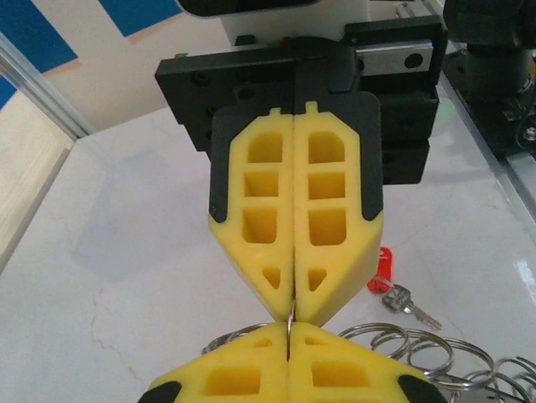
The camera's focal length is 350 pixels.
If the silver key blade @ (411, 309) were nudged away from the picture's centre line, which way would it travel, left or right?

right

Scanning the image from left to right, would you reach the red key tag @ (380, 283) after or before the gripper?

after

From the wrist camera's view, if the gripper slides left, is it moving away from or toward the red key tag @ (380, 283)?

away from

